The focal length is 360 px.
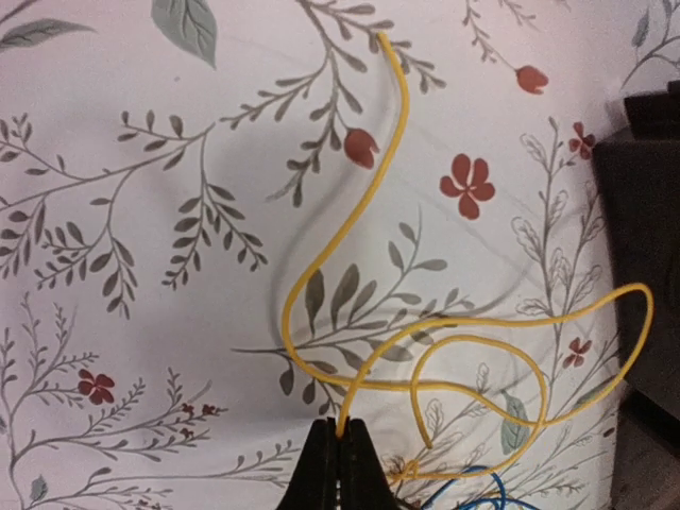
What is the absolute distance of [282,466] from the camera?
105 mm

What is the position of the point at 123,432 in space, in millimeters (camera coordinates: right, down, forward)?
(-71, 61, 97)

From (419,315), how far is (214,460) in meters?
0.08

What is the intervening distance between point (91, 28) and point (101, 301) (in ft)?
0.25

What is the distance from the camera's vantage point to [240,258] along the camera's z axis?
0.294 ft

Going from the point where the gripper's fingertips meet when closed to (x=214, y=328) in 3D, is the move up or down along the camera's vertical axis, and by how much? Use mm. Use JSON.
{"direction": "up", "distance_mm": 31}

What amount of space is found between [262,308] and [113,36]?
0.280ft

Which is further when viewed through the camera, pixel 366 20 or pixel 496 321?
pixel 496 321

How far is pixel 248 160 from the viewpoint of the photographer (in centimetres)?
8.5

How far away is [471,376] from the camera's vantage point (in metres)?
0.11

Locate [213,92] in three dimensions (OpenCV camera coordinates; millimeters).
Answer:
(-30, -39, 80)

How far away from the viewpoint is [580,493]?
0.14m

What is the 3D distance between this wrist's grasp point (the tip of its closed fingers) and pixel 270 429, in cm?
2.3

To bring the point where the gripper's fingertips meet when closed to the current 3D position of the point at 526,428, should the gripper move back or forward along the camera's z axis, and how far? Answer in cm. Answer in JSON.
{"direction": "forward", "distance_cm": 2.2}

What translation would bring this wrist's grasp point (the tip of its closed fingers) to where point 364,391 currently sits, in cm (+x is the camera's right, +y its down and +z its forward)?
(0.8, -1.0, 0.8)

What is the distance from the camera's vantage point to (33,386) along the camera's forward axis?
3.53 inches

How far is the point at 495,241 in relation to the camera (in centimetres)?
9.7

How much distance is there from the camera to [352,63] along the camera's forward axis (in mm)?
82

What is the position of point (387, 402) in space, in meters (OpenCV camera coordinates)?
(0.016, 0.047, 0.104)

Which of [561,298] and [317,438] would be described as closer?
[317,438]

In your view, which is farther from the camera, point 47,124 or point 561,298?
point 561,298

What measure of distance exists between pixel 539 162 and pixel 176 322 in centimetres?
11.3

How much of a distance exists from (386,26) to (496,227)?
0.06 metres

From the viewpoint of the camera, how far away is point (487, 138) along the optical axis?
90mm

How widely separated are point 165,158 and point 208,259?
28mm
